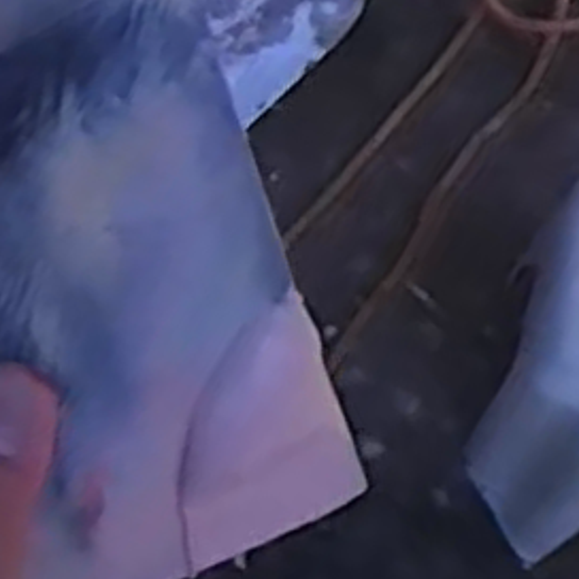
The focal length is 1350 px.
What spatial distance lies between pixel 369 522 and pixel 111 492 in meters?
0.763

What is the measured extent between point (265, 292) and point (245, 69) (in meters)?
0.047

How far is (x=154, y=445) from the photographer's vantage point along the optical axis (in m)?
0.292

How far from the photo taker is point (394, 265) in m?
1.085

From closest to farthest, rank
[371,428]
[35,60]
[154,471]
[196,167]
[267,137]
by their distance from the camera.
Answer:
[35,60] < [196,167] < [154,471] < [371,428] < [267,137]

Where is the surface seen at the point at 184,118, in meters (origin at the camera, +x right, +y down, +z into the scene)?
(-0.020, -0.032, 0.254)

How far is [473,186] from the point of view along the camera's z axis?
1133mm

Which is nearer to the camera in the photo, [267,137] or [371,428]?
[371,428]

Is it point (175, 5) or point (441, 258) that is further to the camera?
point (441, 258)

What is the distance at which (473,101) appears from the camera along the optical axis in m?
1.172

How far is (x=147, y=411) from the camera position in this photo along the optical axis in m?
0.287

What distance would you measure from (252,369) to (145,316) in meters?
0.027

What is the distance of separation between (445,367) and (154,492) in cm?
76.6

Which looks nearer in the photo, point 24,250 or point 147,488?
point 24,250

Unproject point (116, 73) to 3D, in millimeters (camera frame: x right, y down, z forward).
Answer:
(-31, -39, 242)

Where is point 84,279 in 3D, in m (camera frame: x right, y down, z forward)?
(-0.040, -0.002, 0.262)

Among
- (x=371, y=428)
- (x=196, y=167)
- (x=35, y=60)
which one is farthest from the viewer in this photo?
(x=371, y=428)

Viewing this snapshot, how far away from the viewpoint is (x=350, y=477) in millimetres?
319

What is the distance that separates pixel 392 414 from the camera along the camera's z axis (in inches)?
40.90

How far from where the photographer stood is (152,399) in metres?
0.285

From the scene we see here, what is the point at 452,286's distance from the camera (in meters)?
1.080

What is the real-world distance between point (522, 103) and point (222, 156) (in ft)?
3.111

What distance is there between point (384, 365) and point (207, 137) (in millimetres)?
799
